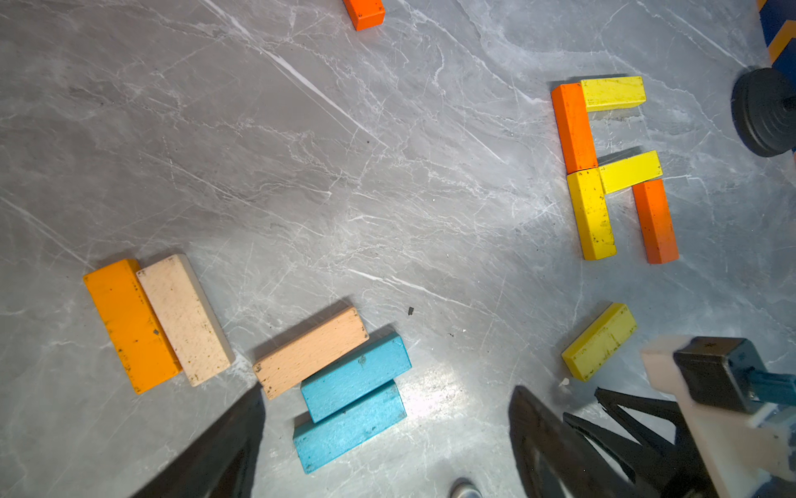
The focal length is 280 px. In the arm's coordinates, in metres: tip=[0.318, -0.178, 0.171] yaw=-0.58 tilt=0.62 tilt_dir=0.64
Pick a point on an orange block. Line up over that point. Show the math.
Orange block: pixel (147, 357)
Spot straight below the gripper: (349, 328)
Error right in the image: about -0.143 m
Error up in the image: about -0.012 m
Image right, in the arm's axes = (cos(yaw), sin(yaw)) = (cos(-0.58), sin(-0.58)) = (0.836, -0.548)
Image up, in the arm's axes = (-sin(yaw), cos(yaw)) = (0.548, 0.836)
Move = error right * image right + error up * image up = -0.143 * (0.836, -0.548) + (-0.012) * (0.548, 0.836) = (-0.126, 0.068) m
Goal = tip + move = (0.318, -0.178) + (-0.126, 0.068) = (0.192, -0.110) m
Length of the move = sqrt((-0.126)^2 + 0.068^2) = 0.143 m
Already lined up (within 0.02 m)? 0.143 >= 0.02, so no
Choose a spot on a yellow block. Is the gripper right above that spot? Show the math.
Yellow block: pixel (593, 348)
Spot straight below the gripper: (349, 328)
Error right in the image: about 0.252 m
Error up in the image: about -0.030 m
Image right, in the arm's axes = (cos(yaw), sin(yaw)) = (cos(-0.58), sin(-0.58)) = (0.836, -0.548)
Image up, in the arm's axes = (-sin(yaw), cos(yaw)) = (0.548, 0.836)
Move = error right * image right + error up * image up = 0.252 * (0.836, -0.548) + (-0.030) * (0.548, 0.836) = (0.194, -0.163) m
Goal = tip + move = (0.318, -0.178) + (0.194, -0.163) = (0.512, -0.341) m
Length of the move = sqrt(0.194^2 + (-0.163)^2) = 0.253 m
Lined up (within 0.02 m)? 0.253 >= 0.02, so no
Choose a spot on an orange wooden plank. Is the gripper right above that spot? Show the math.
Orange wooden plank: pixel (568, 96)
Spot straight below the gripper: (349, 328)
Error right in the image: about 0.233 m
Error up in the image: about 0.221 m
Image right, in the arm's axes = (cos(yaw), sin(yaw)) = (cos(-0.58), sin(-0.58)) = (0.836, -0.548)
Image up, in the arm's axes = (-sin(yaw), cos(yaw)) = (0.548, 0.836)
Move = error right * image right + error up * image up = 0.233 * (0.836, -0.548) + 0.221 * (0.548, 0.836) = (0.316, 0.057) m
Goal = tip + move = (0.318, -0.178) + (0.316, 0.057) = (0.634, -0.121) m
Length of the move = sqrt(0.316^2 + 0.057^2) = 0.321 m
Lined up (within 0.02 m)? 0.321 >= 0.02, so no
